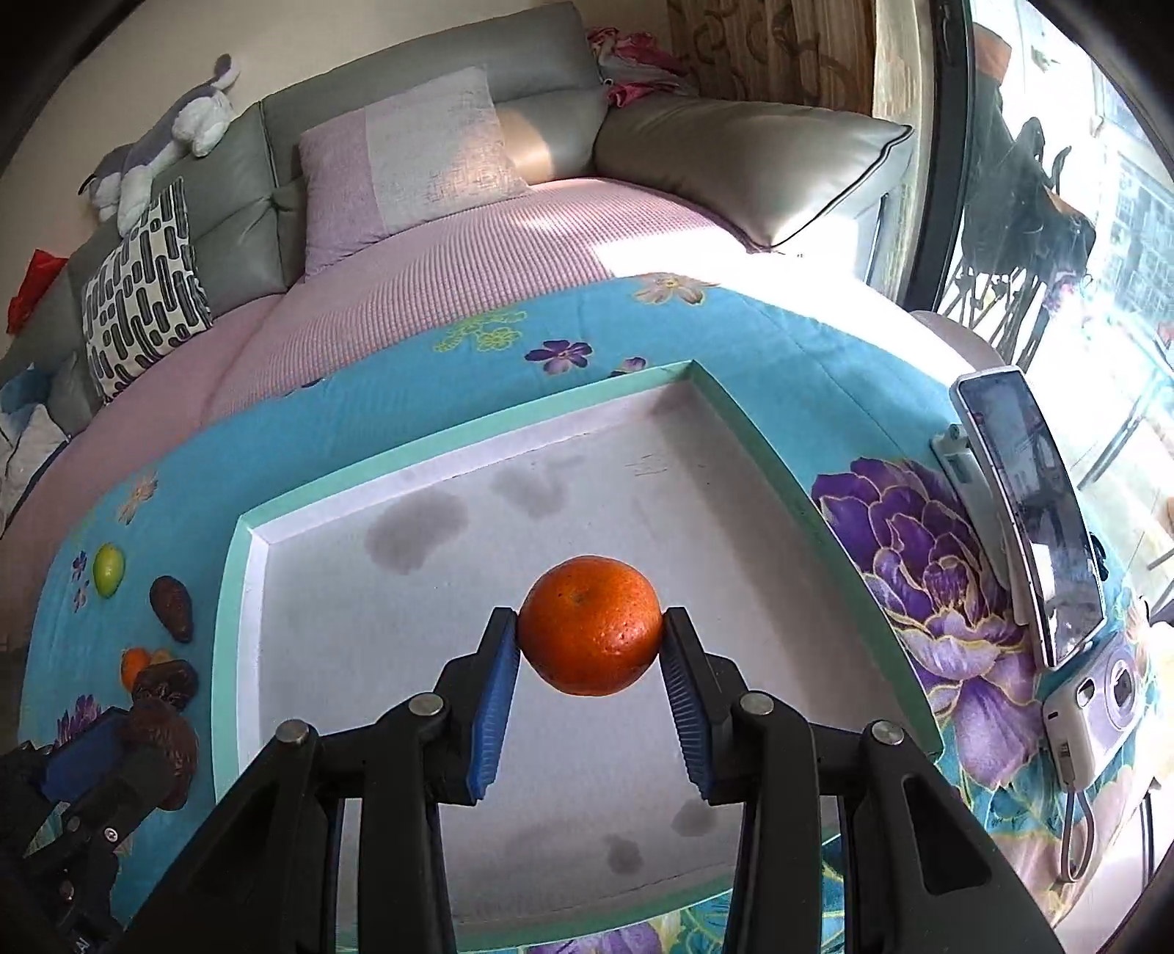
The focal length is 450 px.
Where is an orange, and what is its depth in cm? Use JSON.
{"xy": [588, 621], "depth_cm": 10.5}
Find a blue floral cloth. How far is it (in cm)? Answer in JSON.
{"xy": [850, 415], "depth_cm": 23.6}
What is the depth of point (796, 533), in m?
0.19
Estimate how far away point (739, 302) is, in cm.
32.9
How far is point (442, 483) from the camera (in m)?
0.25
